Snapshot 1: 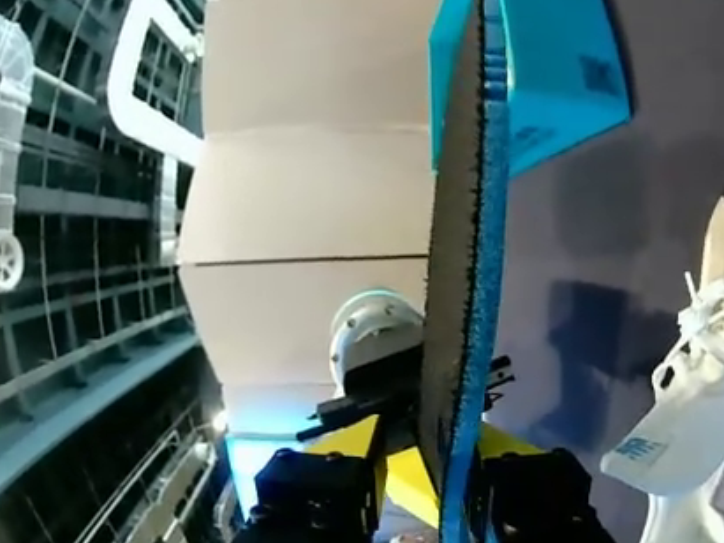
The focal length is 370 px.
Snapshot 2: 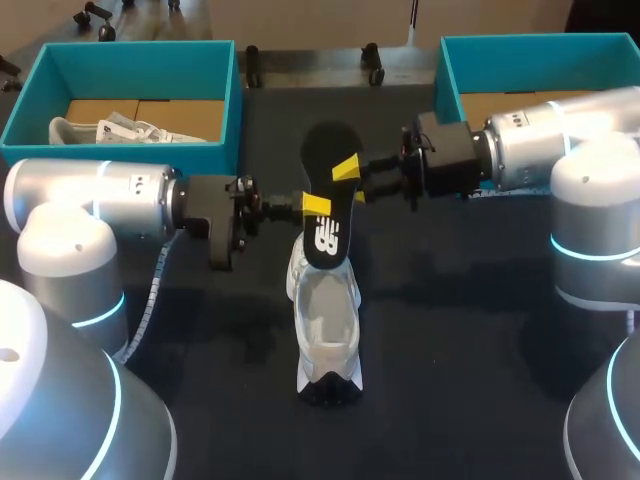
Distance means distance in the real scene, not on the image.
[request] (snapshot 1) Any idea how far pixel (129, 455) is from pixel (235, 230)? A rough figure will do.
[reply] ~585 centimetres.
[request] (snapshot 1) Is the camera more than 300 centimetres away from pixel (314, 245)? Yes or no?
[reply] No.
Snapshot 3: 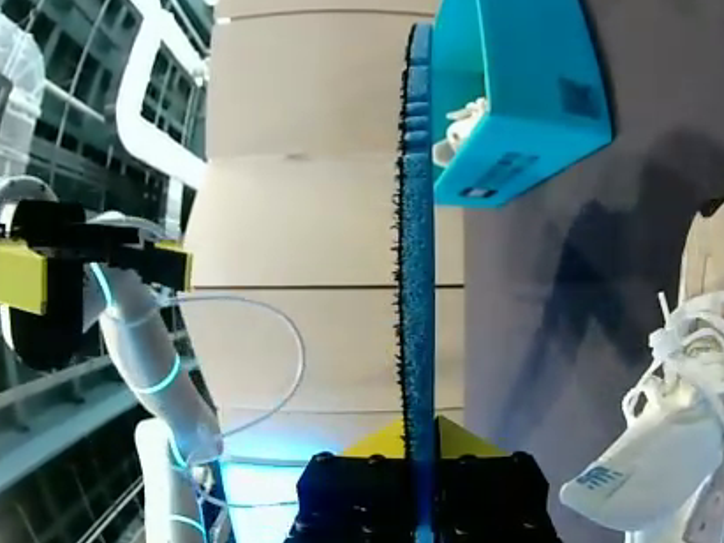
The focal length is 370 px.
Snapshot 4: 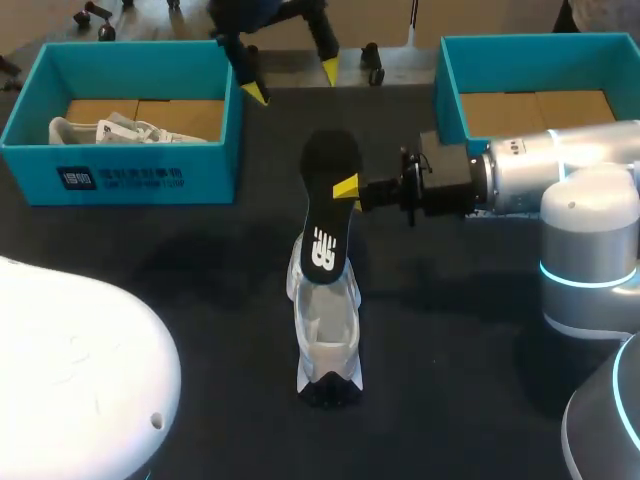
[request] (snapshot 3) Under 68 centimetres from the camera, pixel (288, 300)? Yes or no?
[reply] No.
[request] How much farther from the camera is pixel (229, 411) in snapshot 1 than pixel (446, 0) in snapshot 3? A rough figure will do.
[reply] 147 centimetres.
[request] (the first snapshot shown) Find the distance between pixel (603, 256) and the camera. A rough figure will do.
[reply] ~36 centimetres.
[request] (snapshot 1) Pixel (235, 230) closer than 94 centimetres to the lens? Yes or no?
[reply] No.
